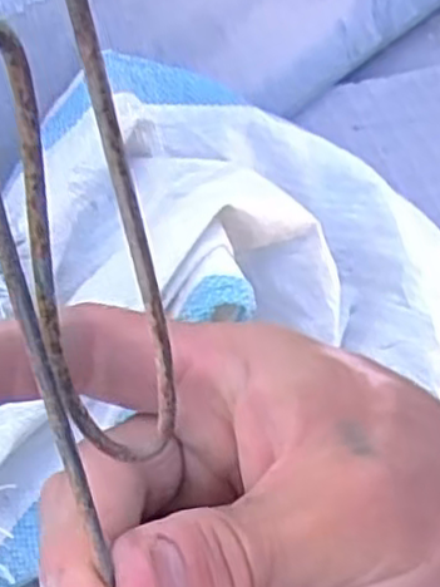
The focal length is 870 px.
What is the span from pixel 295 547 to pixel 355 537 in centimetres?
1.2

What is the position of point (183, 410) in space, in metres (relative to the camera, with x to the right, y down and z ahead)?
(-0.008, 0.026, 0.192)

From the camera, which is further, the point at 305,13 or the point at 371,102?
the point at 371,102

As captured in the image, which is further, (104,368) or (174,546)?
(104,368)

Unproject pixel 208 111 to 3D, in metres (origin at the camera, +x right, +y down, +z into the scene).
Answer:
(-0.008, -0.114, 0.575)

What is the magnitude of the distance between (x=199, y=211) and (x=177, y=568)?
1.181ft

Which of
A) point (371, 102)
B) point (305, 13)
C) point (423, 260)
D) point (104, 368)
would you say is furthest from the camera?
point (371, 102)

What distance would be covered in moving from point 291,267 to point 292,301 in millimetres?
21

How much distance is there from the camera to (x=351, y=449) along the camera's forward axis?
180 mm

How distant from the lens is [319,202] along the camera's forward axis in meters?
0.58

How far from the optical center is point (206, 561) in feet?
0.55

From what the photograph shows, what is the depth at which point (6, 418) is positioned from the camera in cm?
44.4

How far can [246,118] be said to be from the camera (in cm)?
57.2

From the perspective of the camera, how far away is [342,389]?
190 mm

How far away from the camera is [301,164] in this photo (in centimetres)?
58.1

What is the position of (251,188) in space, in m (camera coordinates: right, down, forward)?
(0.018, -0.060, 0.526)

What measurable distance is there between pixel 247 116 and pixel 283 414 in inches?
16.00

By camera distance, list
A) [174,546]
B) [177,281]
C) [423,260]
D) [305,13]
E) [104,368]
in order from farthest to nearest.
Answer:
[305,13], [423,260], [177,281], [104,368], [174,546]

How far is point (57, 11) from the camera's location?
54.0 centimetres

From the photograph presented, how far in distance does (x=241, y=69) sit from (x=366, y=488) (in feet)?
1.75

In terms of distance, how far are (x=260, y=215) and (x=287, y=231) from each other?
0.03 m

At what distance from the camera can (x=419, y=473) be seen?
0.18 metres

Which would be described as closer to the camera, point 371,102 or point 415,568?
point 415,568
